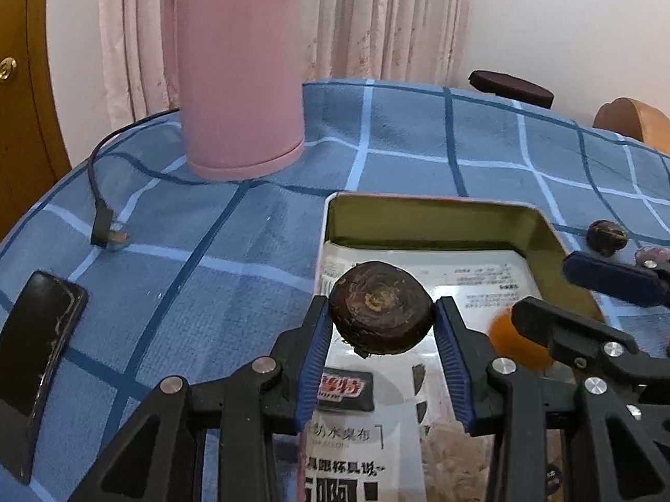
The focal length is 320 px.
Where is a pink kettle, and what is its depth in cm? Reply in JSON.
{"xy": [237, 58], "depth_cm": 22.5}
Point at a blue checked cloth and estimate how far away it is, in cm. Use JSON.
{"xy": [429, 156], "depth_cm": 36.2}
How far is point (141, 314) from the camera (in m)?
0.15
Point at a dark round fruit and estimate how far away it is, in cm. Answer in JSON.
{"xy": [382, 314], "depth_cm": 10.5}
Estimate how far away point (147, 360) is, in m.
0.13
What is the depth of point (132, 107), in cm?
59.2
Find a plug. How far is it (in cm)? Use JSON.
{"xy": [108, 235], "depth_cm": 18.3}
